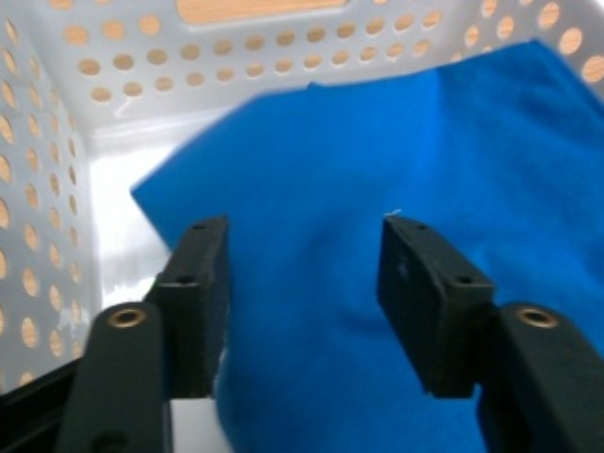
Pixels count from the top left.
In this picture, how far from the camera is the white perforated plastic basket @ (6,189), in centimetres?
11.0 cm.
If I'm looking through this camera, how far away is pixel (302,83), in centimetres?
21.7 cm.
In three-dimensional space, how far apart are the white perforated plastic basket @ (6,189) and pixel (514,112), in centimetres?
19.4 cm.
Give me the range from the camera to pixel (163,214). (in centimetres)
17.7 cm.
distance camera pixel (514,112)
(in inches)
7.2 in.
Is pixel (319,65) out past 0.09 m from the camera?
Yes.
